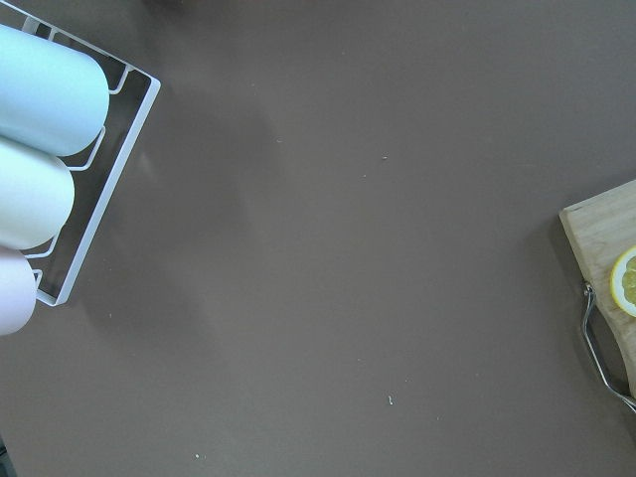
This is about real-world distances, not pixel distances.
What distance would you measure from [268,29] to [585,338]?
0.36 meters

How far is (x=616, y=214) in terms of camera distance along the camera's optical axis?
348mm

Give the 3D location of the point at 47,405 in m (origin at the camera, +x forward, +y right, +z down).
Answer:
(0.444, -0.262, 0.159)

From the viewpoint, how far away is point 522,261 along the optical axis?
0.38 m

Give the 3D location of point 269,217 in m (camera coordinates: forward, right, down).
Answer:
(0.399, -0.042, -0.021)

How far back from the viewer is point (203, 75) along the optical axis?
1.299 ft

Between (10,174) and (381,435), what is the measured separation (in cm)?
34.6

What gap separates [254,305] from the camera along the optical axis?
408mm

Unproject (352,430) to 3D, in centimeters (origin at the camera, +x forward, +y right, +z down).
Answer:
(40.6, 3.0, 16.6)

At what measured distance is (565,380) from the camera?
378 millimetres

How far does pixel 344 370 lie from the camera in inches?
15.83

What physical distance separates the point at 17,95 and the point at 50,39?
165 millimetres

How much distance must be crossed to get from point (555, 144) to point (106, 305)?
410 millimetres

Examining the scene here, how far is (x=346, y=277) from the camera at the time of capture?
0.40 meters

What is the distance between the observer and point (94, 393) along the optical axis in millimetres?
436

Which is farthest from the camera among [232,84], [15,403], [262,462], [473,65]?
[15,403]

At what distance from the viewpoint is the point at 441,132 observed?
37.4 centimetres

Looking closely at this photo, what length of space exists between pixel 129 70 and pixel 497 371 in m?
0.40

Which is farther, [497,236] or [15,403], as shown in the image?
[15,403]

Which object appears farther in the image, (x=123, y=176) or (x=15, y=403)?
(x=15, y=403)

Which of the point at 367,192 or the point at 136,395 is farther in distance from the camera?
the point at 136,395

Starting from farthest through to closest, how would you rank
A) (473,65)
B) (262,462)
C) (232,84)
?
(262,462), (232,84), (473,65)

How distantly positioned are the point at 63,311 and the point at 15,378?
0.09 m
